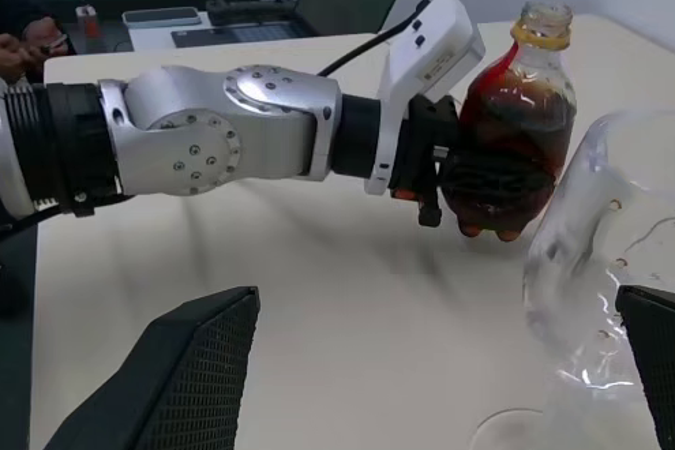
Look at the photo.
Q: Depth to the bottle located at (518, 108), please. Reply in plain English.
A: Measured from the camera, the bottle located at (518, 108) is 31.2 cm away.
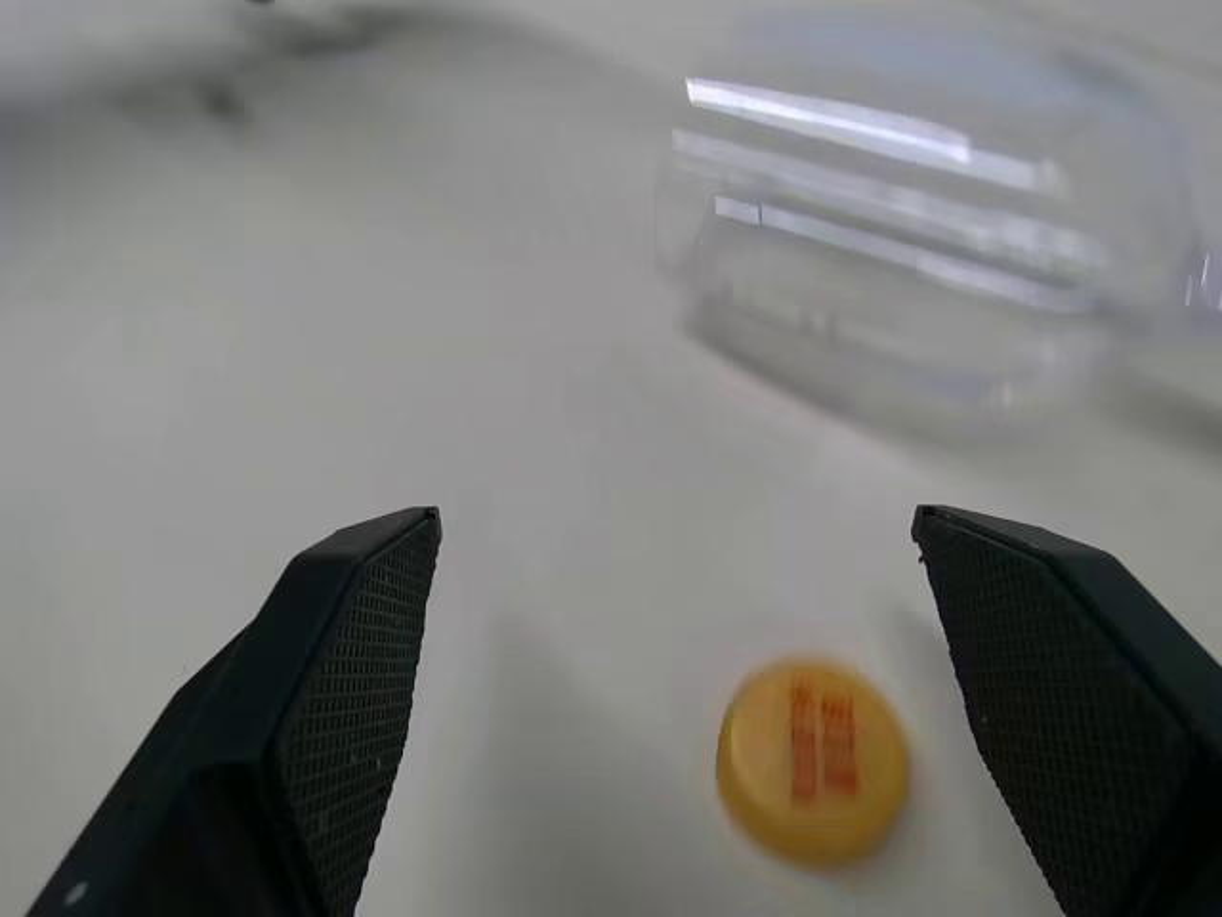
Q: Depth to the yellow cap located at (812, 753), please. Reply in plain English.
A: Measured from the camera, the yellow cap located at (812, 753) is 12.4 cm away.
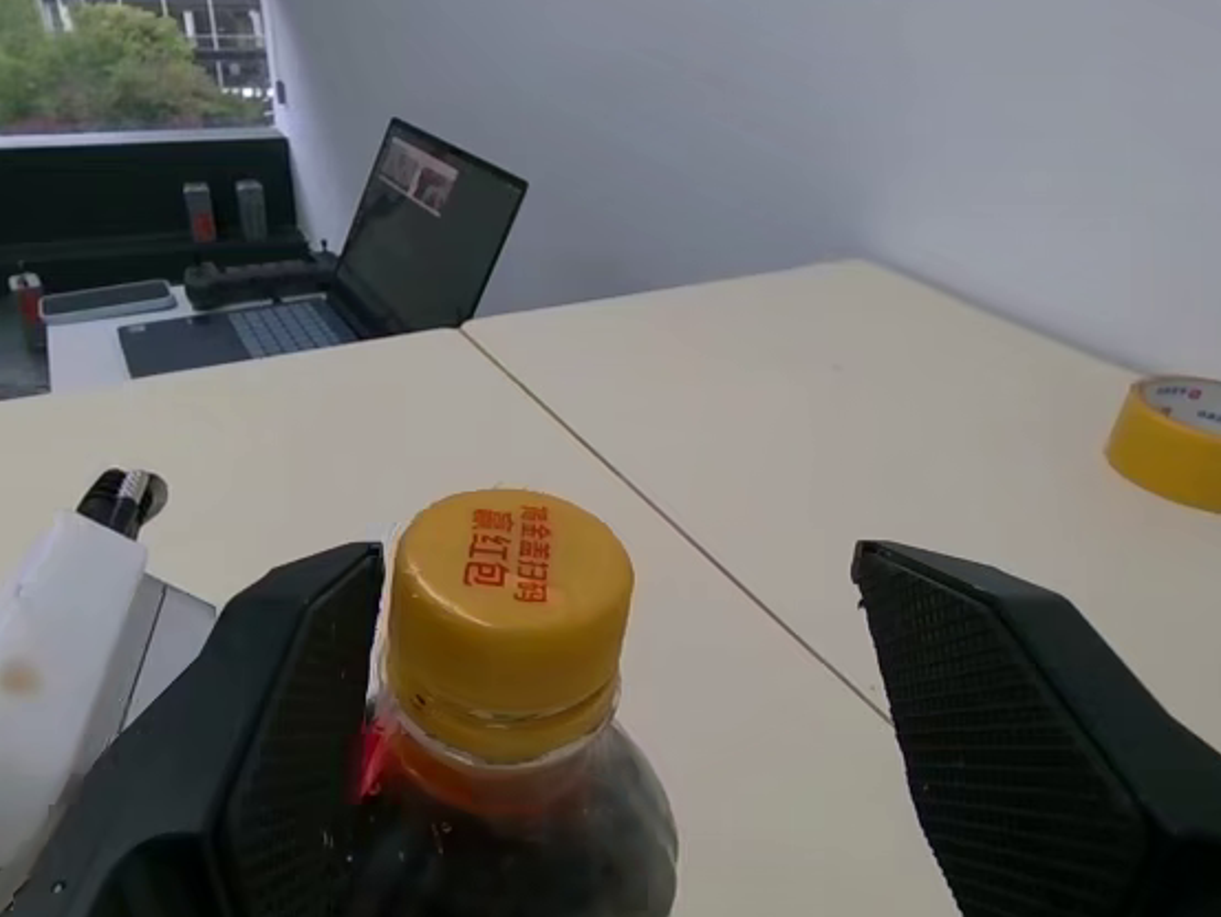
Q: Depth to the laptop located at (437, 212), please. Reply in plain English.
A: Measured from the camera, the laptop located at (437, 212) is 90.0 cm away.
